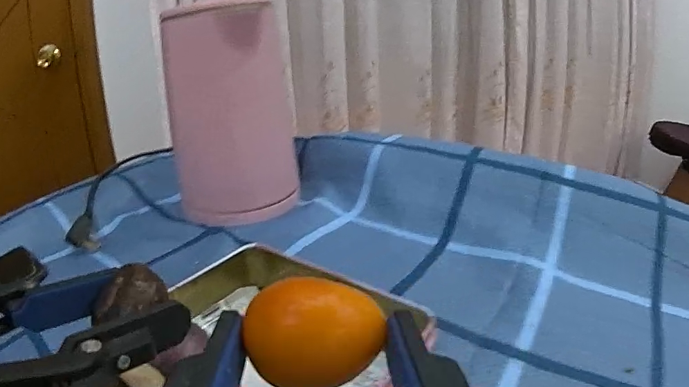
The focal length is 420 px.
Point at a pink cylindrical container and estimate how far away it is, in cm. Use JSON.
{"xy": [230, 118], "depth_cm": 39.7}
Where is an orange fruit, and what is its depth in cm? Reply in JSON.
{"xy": [311, 334], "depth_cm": 10.7}
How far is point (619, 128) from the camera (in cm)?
178.5
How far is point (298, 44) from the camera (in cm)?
107.4
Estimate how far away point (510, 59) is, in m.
1.335
